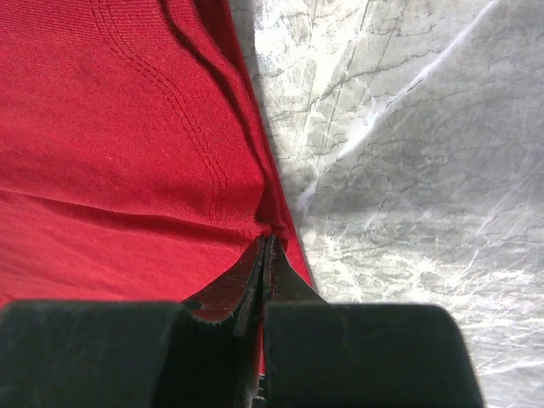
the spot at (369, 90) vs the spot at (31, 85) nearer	The spot at (369, 90)
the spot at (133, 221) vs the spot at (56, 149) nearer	The spot at (56, 149)
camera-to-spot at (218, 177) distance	146 mm
